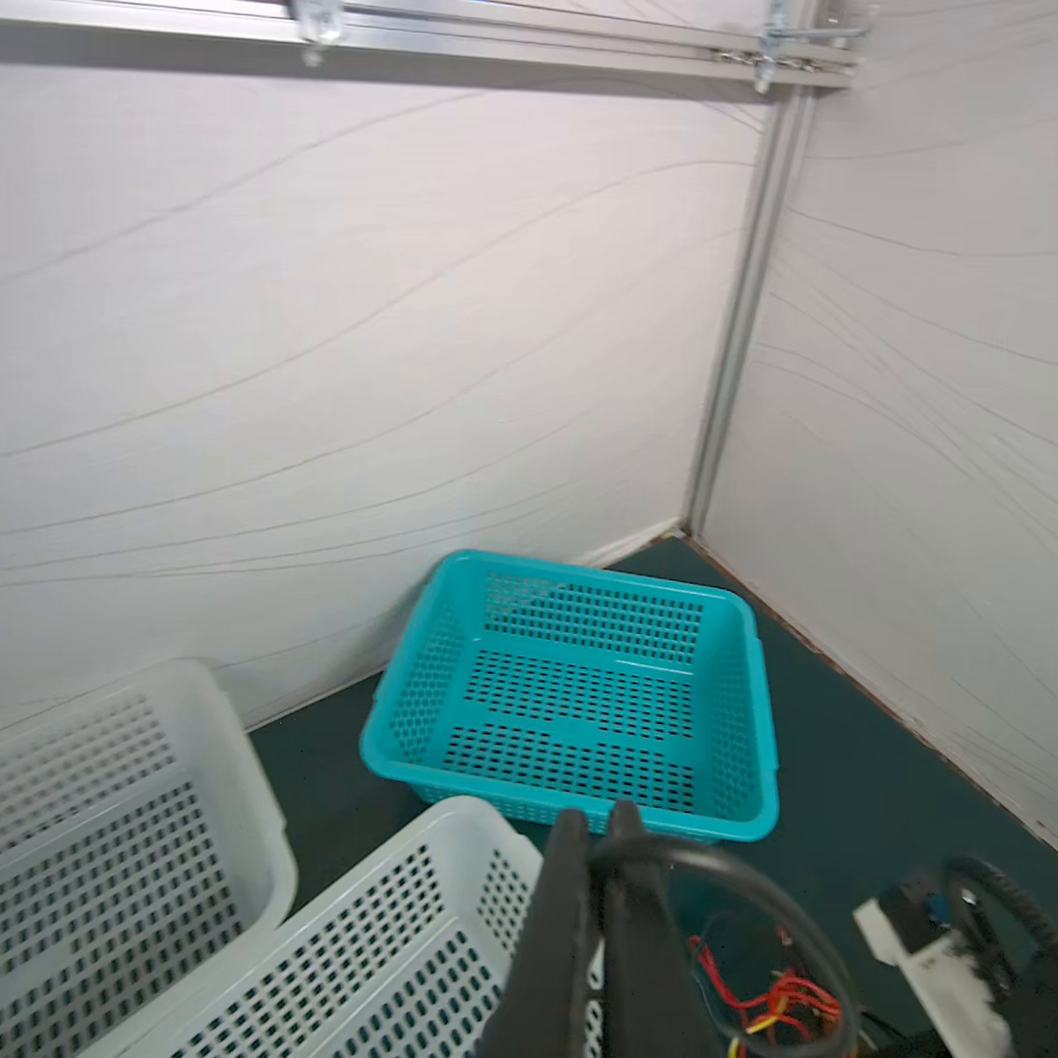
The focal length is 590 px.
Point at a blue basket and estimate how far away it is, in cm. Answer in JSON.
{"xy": [571, 689], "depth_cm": 68.0}
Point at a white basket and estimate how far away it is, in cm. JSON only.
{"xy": [1, 905], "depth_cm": 47.1}
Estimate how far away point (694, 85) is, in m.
0.565
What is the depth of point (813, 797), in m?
0.606
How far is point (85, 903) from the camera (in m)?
0.482
